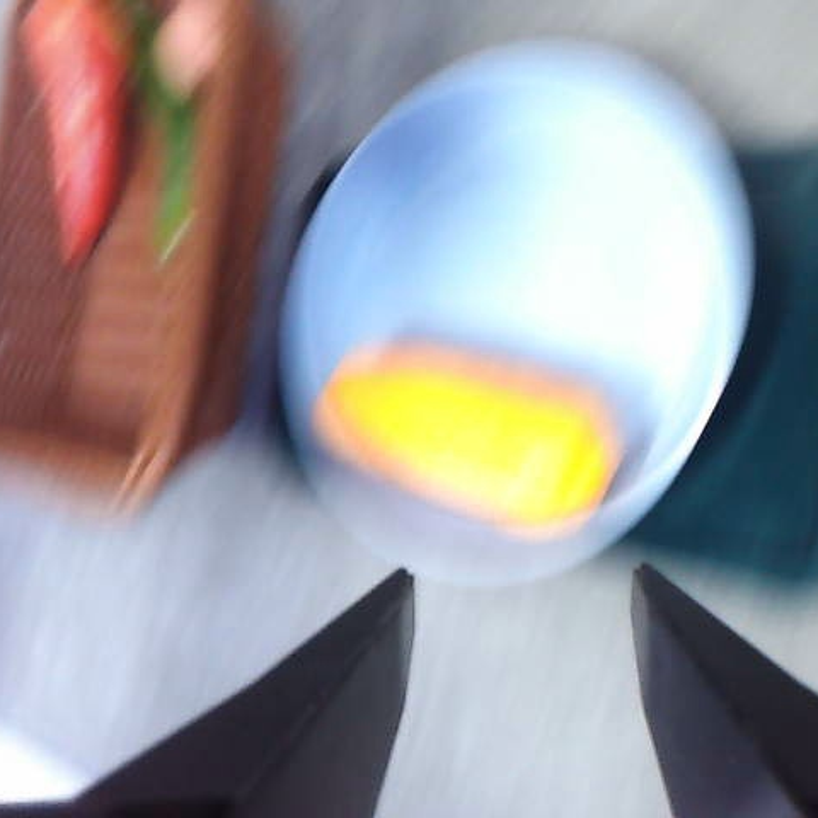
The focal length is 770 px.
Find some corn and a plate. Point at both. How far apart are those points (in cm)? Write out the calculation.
Corn: pixel (469, 435), depth ~ 27.4 cm
Plate: pixel (542, 205), depth ~ 31.5 cm
Gap across the image ~ 9.7 cm
Depth gap = 31.5 - 27.4 = 4.1 cm
Distance = sqrt(gap across the image**2 + depth gap**2) = sqrt(9.7**2 + 4.1**2) = 10.5 cm
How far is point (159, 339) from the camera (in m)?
0.42
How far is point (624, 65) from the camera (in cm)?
31.2
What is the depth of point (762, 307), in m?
0.27
